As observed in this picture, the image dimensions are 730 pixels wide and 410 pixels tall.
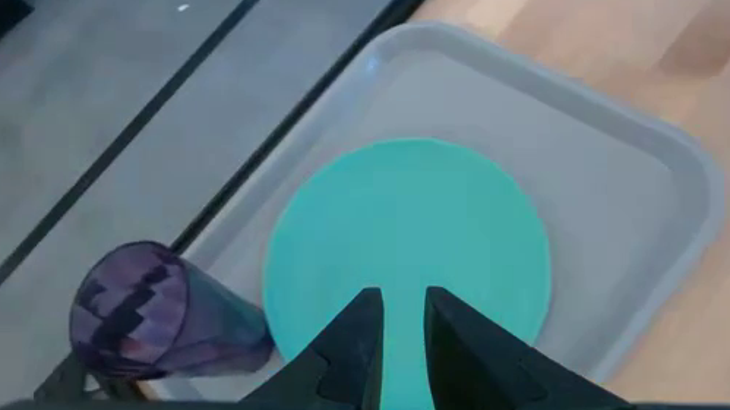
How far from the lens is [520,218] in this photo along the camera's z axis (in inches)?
16.08

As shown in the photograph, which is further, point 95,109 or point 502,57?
point 95,109

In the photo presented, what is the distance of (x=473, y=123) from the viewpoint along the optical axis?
0.470m

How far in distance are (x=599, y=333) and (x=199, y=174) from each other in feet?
5.027

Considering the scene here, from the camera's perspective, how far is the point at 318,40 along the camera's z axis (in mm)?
1770

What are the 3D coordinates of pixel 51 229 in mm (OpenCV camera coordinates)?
(-1206, 93, 1777)

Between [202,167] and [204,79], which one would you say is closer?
[202,167]

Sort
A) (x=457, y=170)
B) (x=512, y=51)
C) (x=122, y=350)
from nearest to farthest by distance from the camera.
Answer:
(x=122, y=350)
(x=457, y=170)
(x=512, y=51)

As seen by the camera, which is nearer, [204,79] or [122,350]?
[122,350]

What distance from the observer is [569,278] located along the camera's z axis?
15.38 inches

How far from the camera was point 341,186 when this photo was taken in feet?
1.511

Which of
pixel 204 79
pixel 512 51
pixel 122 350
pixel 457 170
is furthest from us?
pixel 204 79

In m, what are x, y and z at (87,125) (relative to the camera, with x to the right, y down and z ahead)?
(-1.149, -0.329, 1.934)

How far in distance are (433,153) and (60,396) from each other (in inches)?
17.06

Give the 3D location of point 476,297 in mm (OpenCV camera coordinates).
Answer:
(94, 79, 398)

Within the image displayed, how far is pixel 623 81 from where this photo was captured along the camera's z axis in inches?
17.51

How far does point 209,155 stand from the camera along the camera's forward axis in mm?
1696

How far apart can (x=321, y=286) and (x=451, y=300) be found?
0.350 meters

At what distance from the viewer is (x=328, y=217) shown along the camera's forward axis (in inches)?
17.96

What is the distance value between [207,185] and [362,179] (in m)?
1.313

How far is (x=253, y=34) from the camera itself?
1869 millimetres

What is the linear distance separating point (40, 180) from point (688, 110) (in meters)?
2.186

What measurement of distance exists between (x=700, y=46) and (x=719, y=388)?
297mm
